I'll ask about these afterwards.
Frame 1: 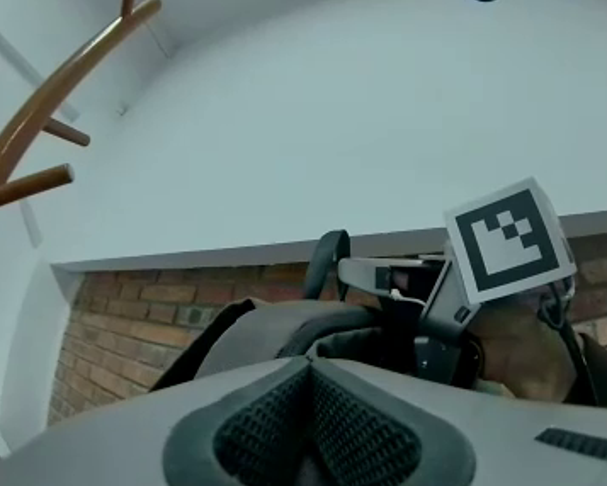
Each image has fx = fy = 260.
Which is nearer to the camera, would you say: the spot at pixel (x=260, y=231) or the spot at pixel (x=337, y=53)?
The closer one is the spot at pixel (x=260, y=231).
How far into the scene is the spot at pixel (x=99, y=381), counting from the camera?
It's about 62.0 cm away.
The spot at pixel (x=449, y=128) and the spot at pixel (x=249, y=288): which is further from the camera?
The spot at pixel (x=249, y=288) is more distant.
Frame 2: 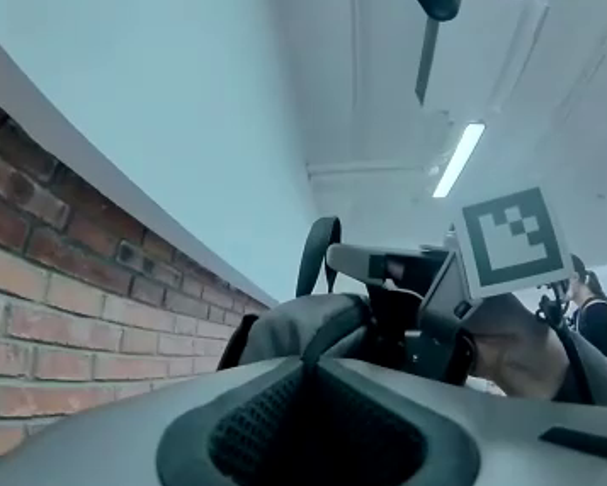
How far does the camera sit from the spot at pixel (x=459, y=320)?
It's about 14.6 cm away.
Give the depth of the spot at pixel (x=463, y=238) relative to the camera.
The camera is 14.3 cm from the spot at pixel (x=463, y=238).
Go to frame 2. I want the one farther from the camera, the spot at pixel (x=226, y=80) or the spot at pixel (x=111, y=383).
The spot at pixel (x=226, y=80) is farther.
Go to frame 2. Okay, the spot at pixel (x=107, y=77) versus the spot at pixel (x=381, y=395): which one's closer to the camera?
It's the spot at pixel (x=381, y=395).
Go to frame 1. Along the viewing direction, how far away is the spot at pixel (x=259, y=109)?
The spot at pixel (x=259, y=109) sits about 64.4 cm away.
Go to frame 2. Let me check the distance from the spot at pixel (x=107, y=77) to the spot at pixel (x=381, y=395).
Best guess: 45.3 cm.
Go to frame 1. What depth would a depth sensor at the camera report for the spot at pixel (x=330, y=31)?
73.9 cm from the camera.
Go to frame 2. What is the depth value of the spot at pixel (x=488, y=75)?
Estimated at 134.5 cm.
